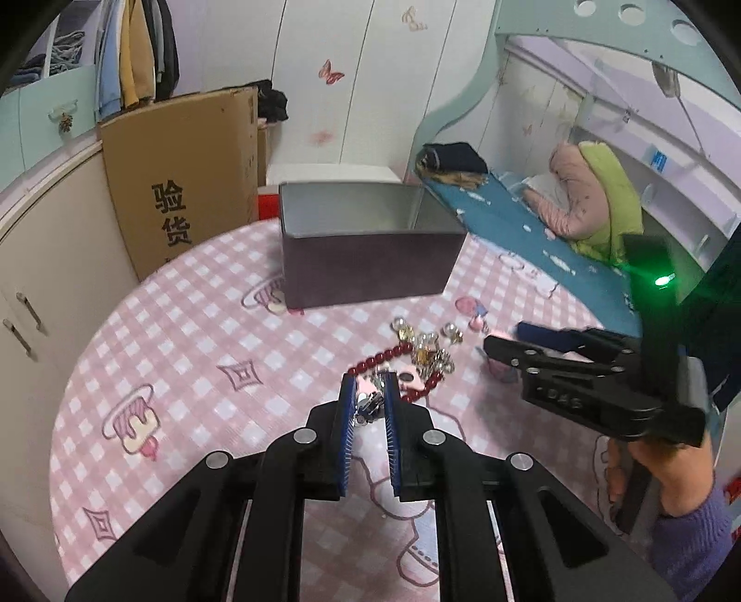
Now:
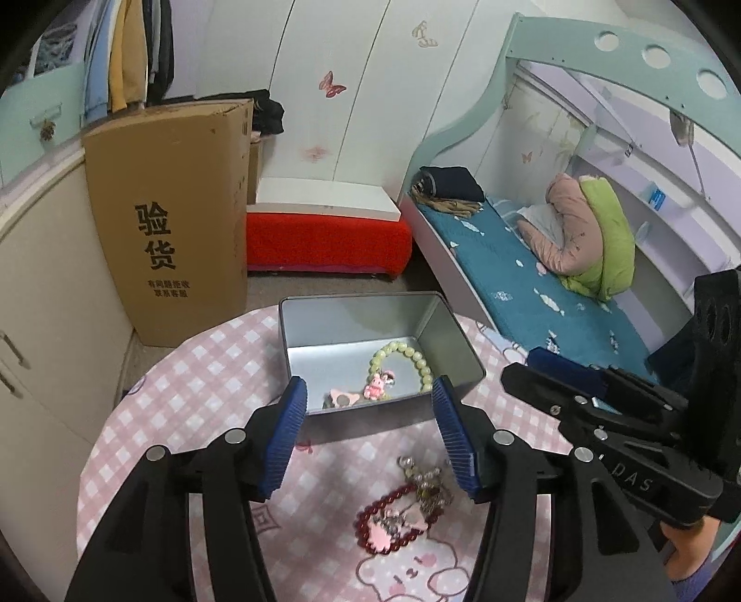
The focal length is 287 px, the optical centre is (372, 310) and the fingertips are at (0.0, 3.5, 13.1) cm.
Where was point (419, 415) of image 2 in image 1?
[413, 290]
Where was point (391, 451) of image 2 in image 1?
[384, 316]
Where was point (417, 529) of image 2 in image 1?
[414, 388]
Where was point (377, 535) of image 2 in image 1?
[367, 393]
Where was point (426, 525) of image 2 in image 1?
[424, 387]
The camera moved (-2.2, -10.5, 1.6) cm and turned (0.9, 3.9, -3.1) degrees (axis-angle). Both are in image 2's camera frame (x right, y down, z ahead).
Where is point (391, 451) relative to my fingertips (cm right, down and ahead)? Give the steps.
Same point in image 1: (384, 316)
Lens distortion: too large to triangulate
Estimated depth ≈ 21.3 cm
Right of the camera ≈ 1.5 cm
Down from the camera ≈ 11.4 cm
Offset = (right, down, depth) - fingertips = (1.5, 11.4, 21.3) - (0.0, 3.5, 13.1) = (1.5, 7.9, 8.2) cm
Would the fingertips close on that exact spot? no
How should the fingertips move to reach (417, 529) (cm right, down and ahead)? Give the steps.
Same point in image 1: (414, 388)
Lens distortion: too large to triangulate
Estimated depth ≈ 16.4 cm
Right of the camera ≈ 3.3 cm
Down from the camera ≈ 16.1 cm
Offset = (right, down, depth) - fingertips = (3.3, 16.1, 16.4) - (0.0, 3.5, 13.1) = (3.3, 12.6, 3.3) cm
Would the fingertips close on that exact spot? no
